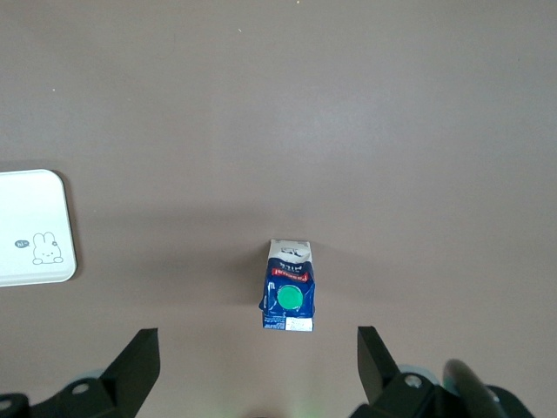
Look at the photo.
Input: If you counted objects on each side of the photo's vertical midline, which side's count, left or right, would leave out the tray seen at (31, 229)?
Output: right
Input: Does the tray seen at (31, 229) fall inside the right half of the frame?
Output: no
